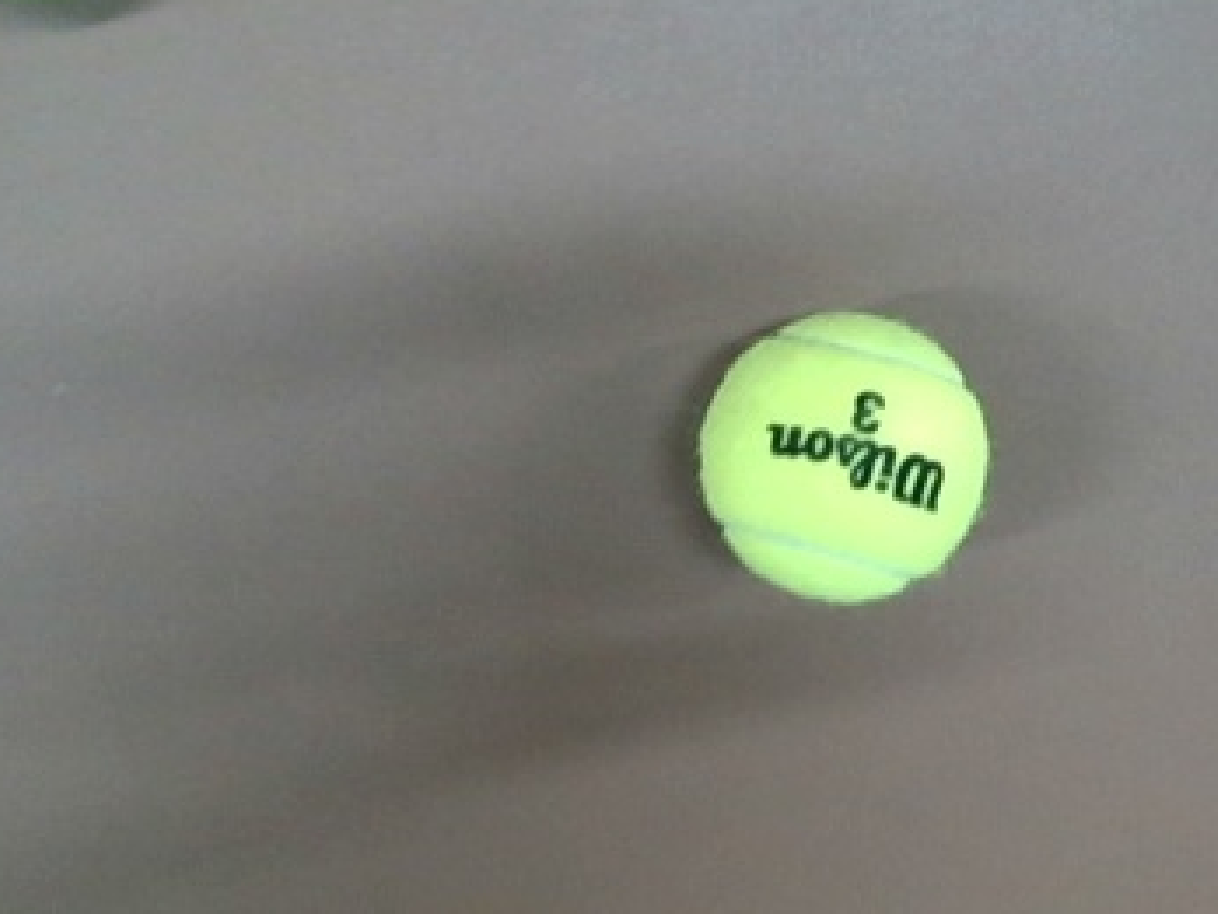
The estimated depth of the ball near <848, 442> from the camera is 30 centimetres.
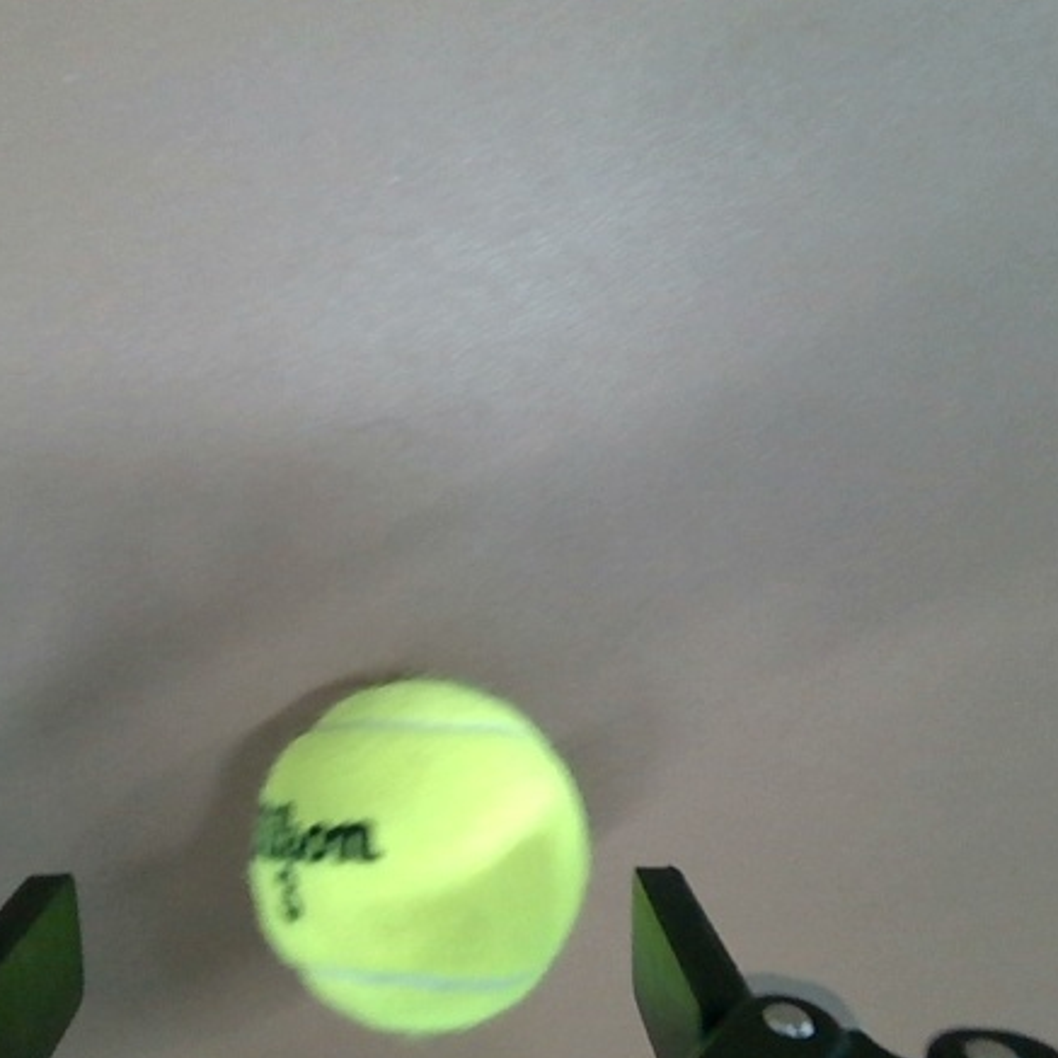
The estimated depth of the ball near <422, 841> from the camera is 17 centimetres.
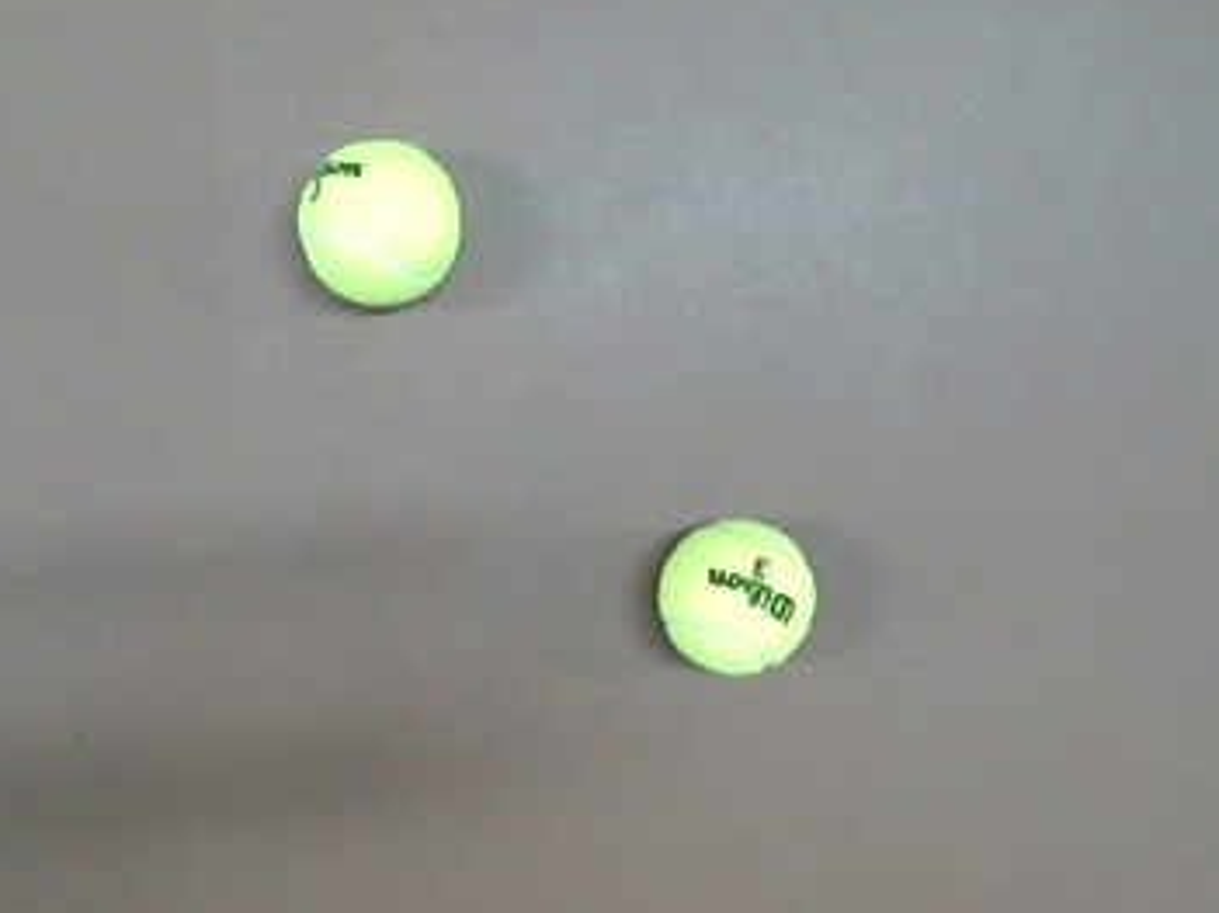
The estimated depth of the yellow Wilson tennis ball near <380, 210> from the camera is 54 centimetres.
